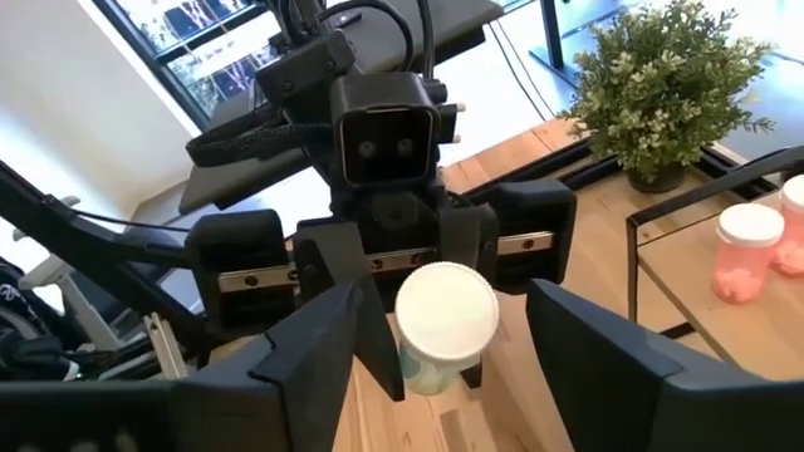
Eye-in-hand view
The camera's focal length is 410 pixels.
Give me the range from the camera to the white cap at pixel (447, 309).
10.7 cm

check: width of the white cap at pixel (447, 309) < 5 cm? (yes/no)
yes

